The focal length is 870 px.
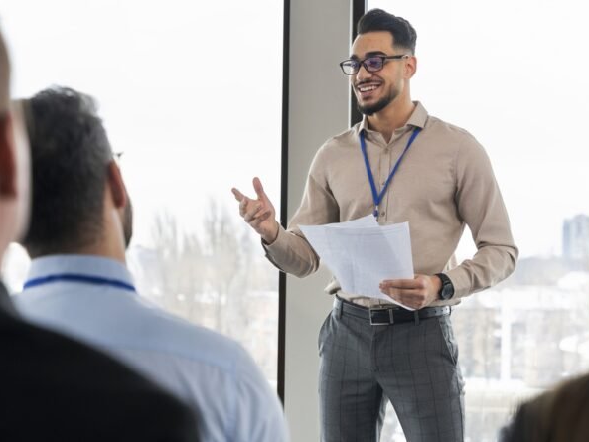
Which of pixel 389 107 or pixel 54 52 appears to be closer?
pixel 389 107

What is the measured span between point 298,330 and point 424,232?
1050mm

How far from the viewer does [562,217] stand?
3.65 m

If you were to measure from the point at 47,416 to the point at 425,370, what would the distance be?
2.42 m

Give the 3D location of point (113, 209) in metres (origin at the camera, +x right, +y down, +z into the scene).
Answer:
(-0.29, -0.02, 1.37)

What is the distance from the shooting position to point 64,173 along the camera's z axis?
1.33 m

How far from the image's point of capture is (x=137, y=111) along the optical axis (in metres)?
4.00

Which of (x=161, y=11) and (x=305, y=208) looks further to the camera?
(x=161, y=11)

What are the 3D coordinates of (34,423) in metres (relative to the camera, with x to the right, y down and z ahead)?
(-0.16, 0.12, 0.53)

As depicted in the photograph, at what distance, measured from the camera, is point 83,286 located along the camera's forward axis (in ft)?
4.17

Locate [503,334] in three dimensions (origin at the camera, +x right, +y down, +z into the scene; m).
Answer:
(0.88, 0.48, 3.69)

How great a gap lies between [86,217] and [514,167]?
267 cm

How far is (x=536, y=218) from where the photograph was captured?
366 centimetres

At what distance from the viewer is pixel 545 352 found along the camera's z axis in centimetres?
368

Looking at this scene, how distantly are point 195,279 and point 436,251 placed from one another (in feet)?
4.57

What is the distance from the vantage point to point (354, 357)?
2.95 meters

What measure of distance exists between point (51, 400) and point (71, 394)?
13 mm

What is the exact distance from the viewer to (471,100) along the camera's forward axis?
3729mm

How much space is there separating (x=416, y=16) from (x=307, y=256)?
1.28 meters

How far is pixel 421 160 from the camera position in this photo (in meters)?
3.04

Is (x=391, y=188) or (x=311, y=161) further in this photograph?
(x=311, y=161)
